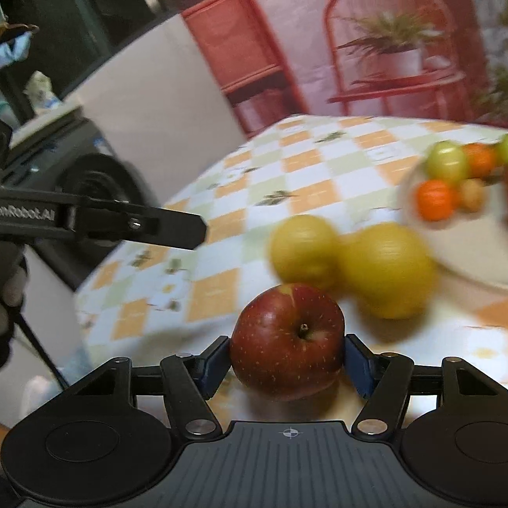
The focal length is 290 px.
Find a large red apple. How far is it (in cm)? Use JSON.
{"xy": [286, 350], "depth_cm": 12.1}
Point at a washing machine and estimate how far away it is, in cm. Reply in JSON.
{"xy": [62, 154], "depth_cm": 81.6}
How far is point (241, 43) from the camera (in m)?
0.607
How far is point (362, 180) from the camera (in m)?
0.308
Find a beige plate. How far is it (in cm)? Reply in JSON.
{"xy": [477, 245], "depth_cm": 18.7}
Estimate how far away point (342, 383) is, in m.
0.165
